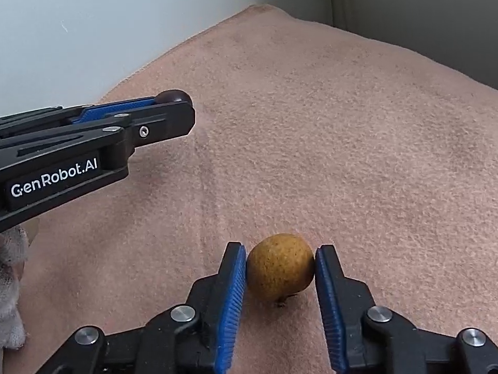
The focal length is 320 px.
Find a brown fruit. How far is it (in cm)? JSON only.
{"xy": [281, 262], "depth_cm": 11.6}
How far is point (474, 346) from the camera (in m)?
0.059
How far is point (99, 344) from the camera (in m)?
0.062
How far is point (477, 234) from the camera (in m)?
0.128
